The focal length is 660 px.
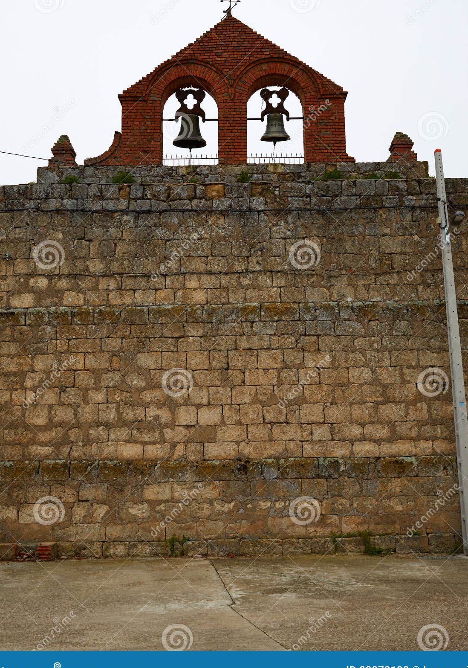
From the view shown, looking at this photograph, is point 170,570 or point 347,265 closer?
point 170,570

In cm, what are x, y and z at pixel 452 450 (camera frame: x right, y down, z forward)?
(293, 156, 879)

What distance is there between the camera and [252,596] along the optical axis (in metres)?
6.04

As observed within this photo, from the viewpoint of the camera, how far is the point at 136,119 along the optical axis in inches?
401

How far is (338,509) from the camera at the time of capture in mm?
8598

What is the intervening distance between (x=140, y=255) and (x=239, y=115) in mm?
2823

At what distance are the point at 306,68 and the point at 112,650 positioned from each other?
891 centimetres

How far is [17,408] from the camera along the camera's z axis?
8899mm

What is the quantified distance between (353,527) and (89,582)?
347 cm

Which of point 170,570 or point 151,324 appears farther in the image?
point 151,324

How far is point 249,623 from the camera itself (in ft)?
16.4

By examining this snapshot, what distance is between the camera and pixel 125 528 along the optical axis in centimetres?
857

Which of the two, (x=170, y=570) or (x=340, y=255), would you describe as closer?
(x=170, y=570)

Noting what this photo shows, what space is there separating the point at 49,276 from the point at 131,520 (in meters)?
3.51

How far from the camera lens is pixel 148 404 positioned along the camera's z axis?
29.1ft

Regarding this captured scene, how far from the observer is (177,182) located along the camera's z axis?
9766mm

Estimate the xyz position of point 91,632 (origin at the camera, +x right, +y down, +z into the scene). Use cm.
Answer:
(-104, 218, 482)

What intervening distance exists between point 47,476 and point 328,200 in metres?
5.39

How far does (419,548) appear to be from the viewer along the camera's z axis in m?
8.50

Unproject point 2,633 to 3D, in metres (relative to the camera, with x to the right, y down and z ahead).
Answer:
(-1.67, 2.16, 4.79)

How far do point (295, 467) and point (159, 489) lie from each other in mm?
1804
